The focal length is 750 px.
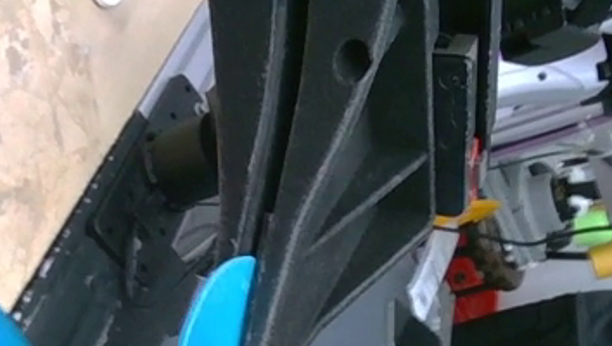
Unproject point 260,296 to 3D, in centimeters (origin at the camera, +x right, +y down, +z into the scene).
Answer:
(-1.0, 2.7, 16.2)

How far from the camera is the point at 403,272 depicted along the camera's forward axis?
0.97 meters

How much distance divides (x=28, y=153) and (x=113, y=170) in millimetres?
78

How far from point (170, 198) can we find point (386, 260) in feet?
1.29

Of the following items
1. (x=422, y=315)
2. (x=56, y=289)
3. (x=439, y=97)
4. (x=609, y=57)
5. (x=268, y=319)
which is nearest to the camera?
(x=268, y=319)

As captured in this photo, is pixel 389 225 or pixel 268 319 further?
pixel 389 225

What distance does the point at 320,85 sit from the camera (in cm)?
16.8

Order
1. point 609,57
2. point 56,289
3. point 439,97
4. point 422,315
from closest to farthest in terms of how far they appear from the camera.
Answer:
point 439,97, point 56,289, point 609,57, point 422,315

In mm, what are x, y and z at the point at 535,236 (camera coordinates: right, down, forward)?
(438, 126, 1480)

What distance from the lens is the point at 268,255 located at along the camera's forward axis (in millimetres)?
165

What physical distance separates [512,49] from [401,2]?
14.2cm

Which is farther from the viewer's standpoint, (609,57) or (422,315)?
(422,315)

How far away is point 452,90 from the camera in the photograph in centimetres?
19.5

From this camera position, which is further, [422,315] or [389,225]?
[422,315]

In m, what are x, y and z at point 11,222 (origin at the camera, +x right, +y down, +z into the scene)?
(-0.188, 0.031, 0.457)

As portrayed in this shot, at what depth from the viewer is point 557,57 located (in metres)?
0.32

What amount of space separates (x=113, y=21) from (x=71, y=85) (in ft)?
0.29

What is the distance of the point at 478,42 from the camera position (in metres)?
0.20

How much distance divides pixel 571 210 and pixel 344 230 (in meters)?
1.37

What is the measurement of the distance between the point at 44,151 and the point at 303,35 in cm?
37.1

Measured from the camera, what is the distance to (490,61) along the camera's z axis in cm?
20.3

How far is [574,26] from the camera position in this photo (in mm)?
290

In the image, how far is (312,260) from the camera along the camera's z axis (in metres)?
0.18
